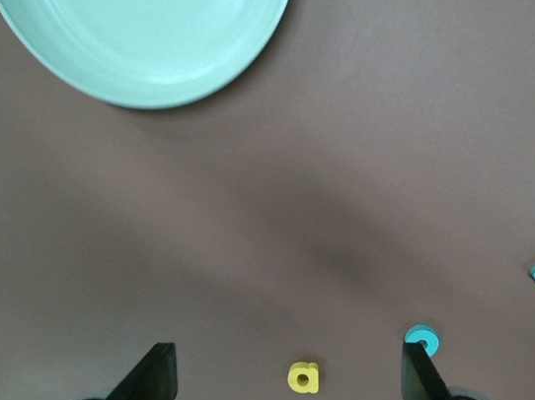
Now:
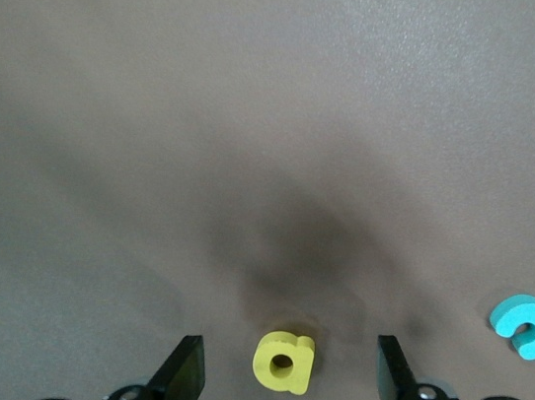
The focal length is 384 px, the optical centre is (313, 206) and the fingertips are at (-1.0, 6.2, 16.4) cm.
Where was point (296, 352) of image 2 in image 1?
[309, 372]
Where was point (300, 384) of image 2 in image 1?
[314, 388]
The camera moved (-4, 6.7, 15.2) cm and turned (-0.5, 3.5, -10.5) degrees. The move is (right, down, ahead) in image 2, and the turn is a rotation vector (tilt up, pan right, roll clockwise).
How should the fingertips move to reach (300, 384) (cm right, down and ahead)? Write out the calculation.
Match in image 1: (314, 388)
Lens distortion: small
With the camera's turn undone = (314, 388) rotated by (0.5, -3.5, 10.5) degrees = (258, 380)
Shift in x = 258 - 300 = -42 px
Pixels from centre = 258 - 313 = -55 px
Depth = (focal length * move right - pixels from centre * move ahead) / shift = (384 * (-4) - (-55) * 15.2) / (-42) = (-1536 - (-836)) / (-42) = -700 / (-42) = 16.7 cm
Right of the camera = (x - centre x) * depth / focal length = (300 - 313) * 16.7 / 384 = -0.6 cm
Down from the camera = (y - centre y) * depth / focal length = (384 - 206) * 16.7 / 384 = 7.7 cm
Offset = (right, down, depth) - fingertips = (-0.6, 7.7, 16.7) - (-1.0, 6.2, 16.4) = (0.4, 1.5, 0.3) cm
Between the fingers? maybe
